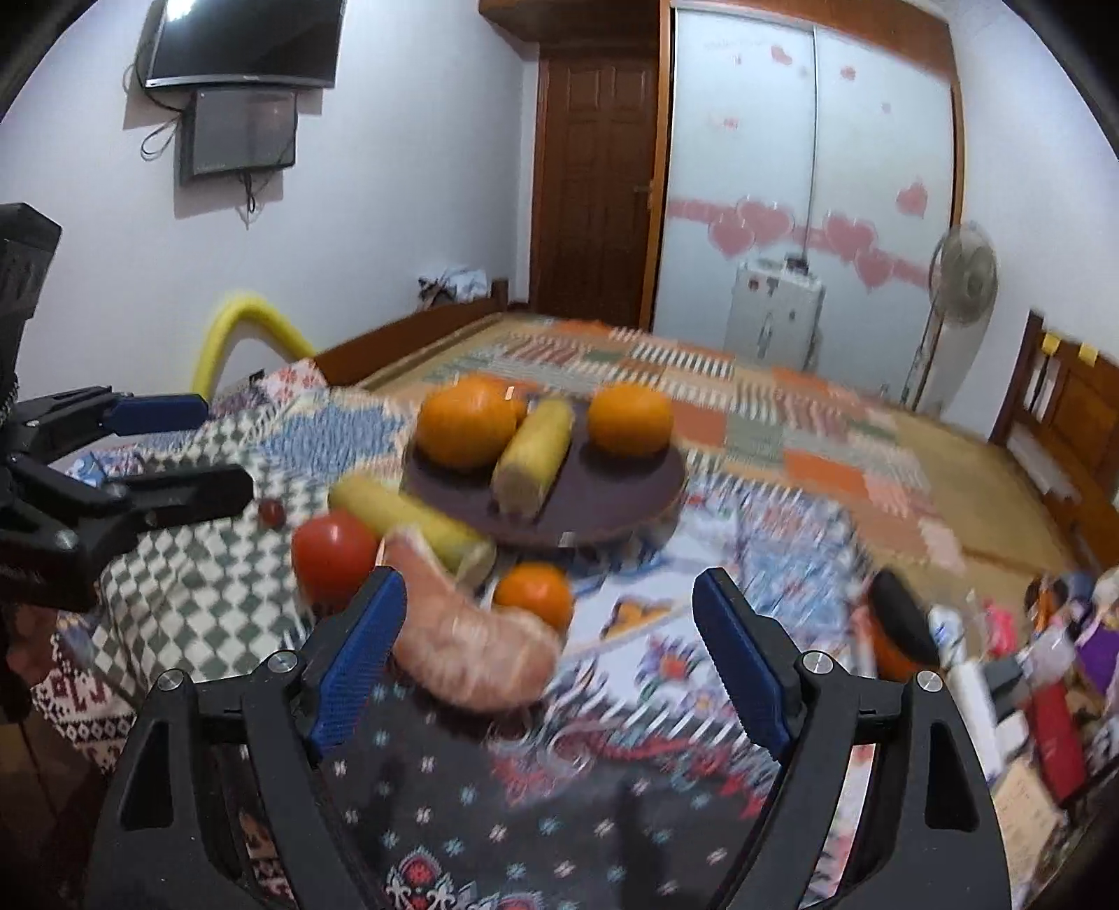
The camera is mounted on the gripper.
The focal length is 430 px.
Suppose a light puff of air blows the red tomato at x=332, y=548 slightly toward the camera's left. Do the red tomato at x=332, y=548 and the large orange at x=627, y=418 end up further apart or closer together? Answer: further apart
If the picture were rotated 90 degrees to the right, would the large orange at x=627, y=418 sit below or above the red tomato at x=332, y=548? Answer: below
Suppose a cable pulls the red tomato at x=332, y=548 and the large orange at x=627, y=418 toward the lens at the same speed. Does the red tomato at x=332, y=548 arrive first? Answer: yes
